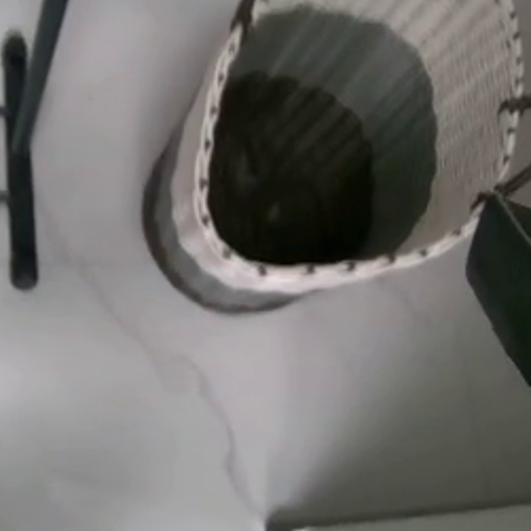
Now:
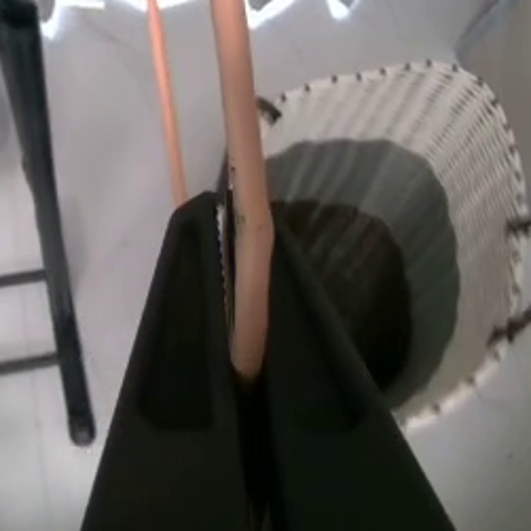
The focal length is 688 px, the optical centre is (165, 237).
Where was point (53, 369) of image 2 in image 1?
[1, 208]
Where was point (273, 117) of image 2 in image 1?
out of view
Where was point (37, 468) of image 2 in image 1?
out of view
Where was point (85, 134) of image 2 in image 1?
out of view
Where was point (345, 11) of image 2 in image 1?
out of view
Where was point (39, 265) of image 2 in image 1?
out of view
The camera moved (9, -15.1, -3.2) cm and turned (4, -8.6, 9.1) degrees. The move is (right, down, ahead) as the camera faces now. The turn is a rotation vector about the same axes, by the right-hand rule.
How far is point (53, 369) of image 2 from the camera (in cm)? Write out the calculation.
In image 1: (1, 208)
Lens distortion: small
Without the rotation = (1, 208) rotated by (-4, 8.6, -9.1) degrees = (108, 274)
Disparity in y = 274 - 369 = -95 px
Pixels from centre = 274 - 237 = 37 px
Depth = (focal length × move down - pixels from centre × move ahead) / disparity = (688 × (-15.1) - 37 × (-3.2)) / (-95) = (-10388.8 - (-118.4)) / (-95) = -10270.4 / (-95) = 108.1 cm
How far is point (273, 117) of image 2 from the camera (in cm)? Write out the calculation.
In image 1: out of view, so can't triangulate
Depth by eye ≈ 77.2 cm
